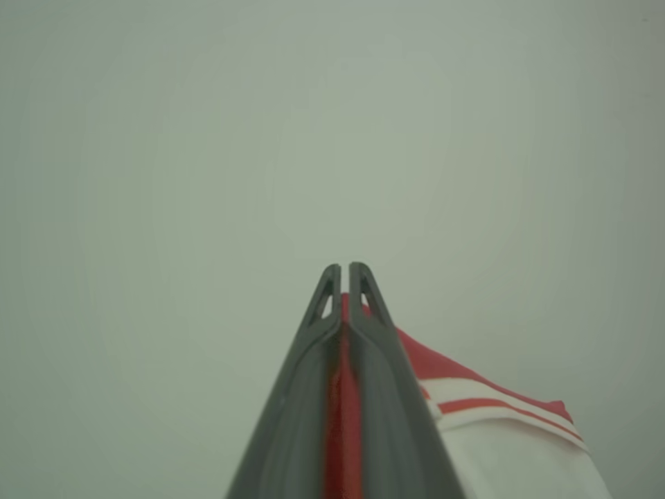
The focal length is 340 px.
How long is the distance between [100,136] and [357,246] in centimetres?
34.0

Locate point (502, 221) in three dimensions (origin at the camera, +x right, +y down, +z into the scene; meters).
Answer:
(0.222, -0.036, 0.431)

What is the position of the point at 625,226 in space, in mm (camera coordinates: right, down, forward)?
(408, -32, 446)

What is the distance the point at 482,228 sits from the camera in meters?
0.429

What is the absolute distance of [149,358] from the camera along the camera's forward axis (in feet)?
1.311

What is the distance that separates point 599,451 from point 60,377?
27.50 inches

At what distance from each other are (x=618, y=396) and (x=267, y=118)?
1.947 ft

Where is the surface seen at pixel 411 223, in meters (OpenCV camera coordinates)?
(0.100, -0.032, 0.423)

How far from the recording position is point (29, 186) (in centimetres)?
40.2

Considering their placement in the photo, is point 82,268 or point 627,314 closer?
point 82,268

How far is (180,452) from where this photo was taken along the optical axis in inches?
15.35

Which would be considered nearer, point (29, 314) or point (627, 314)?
point (29, 314)

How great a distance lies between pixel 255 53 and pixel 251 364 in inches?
15.17

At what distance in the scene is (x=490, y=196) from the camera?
1.407 ft

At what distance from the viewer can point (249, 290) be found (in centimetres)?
41.4

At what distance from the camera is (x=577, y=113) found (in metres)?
0.443

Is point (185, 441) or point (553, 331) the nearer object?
point (185, 441)

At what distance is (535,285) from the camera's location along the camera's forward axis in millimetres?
433

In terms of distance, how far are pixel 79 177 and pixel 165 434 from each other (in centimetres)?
32.7

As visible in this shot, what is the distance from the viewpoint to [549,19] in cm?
44.8
